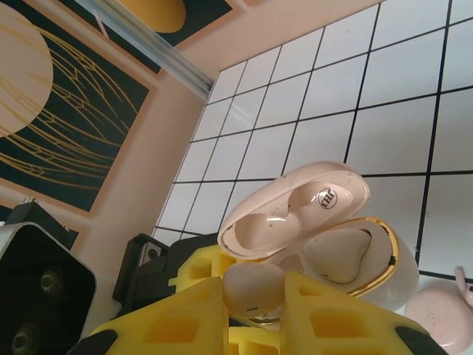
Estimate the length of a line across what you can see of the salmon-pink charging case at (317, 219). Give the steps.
True size ≈ 5.0 cm
Endpoints: (247, 196), (408, 250)
Size in pixels = √((408 − 247)² + (250 − 196)²) = 170 px
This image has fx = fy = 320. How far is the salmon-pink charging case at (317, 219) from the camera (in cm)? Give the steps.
Distance from the camera = focal length × true size / size in pixels = 320 × 5.0 / 170 = 9.4 cm
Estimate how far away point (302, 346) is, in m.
0.06
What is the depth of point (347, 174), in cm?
9.2
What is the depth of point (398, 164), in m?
0.35
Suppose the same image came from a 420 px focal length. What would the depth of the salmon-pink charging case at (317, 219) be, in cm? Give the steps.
Distance from the camera = focal length × true size / size in pixels = 420 × 5.0 / 170 = 12.4 cm
